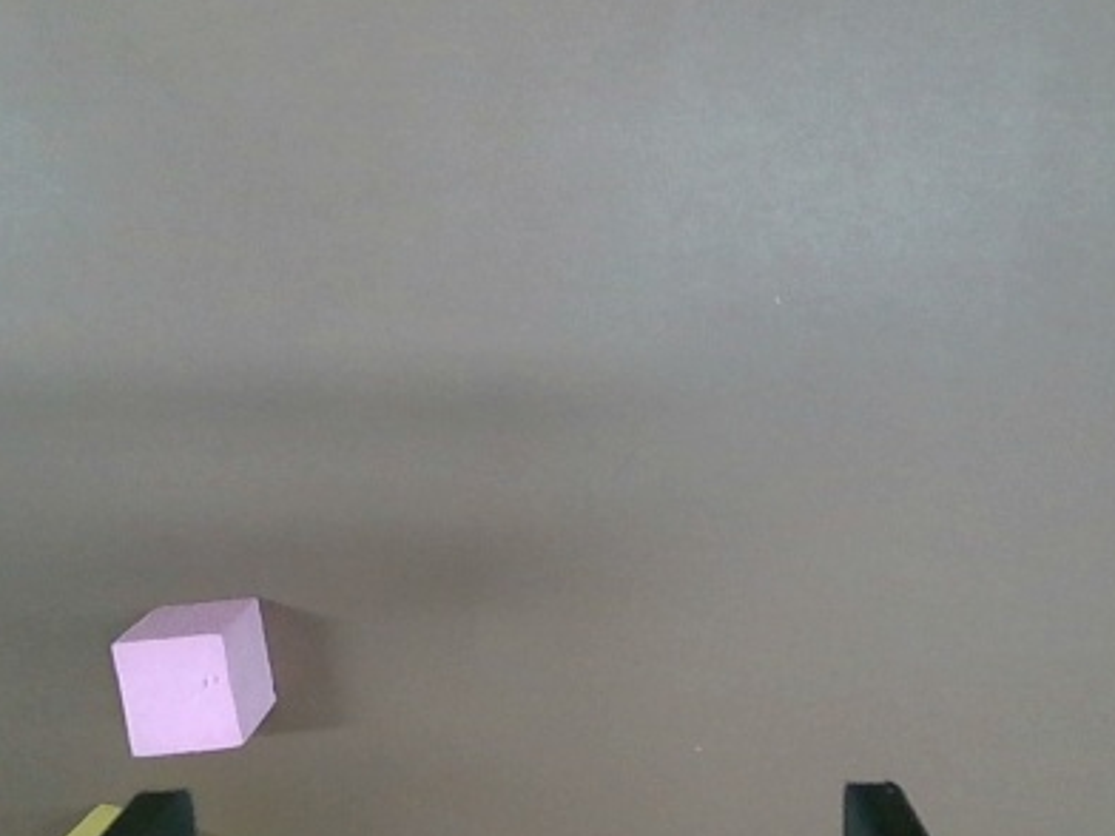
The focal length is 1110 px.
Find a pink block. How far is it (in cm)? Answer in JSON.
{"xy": [194, 666], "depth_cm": 56.6}
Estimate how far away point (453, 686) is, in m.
0.626
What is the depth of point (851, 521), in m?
0.607
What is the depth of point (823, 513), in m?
0.607
